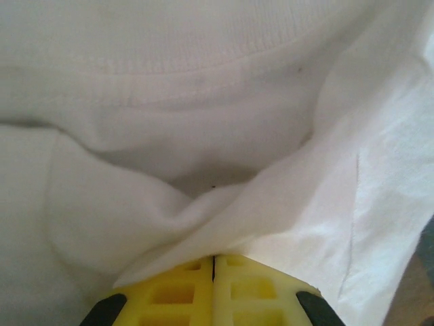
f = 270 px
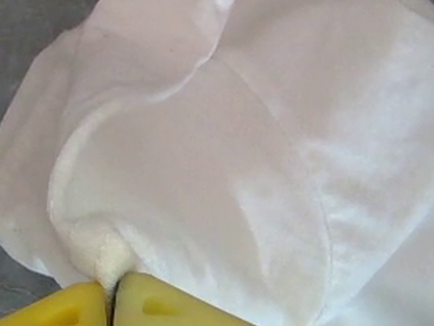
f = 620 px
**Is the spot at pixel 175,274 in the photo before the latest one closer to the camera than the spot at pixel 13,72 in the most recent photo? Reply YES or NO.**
YES.

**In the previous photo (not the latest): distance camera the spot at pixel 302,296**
6.1cm.

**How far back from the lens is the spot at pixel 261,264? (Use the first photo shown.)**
7.8cm.

